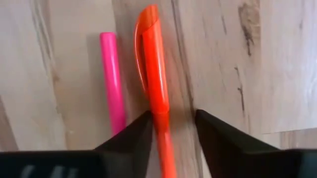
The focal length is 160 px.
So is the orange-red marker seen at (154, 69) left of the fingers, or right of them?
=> Looks like left.
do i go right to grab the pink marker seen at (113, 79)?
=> no
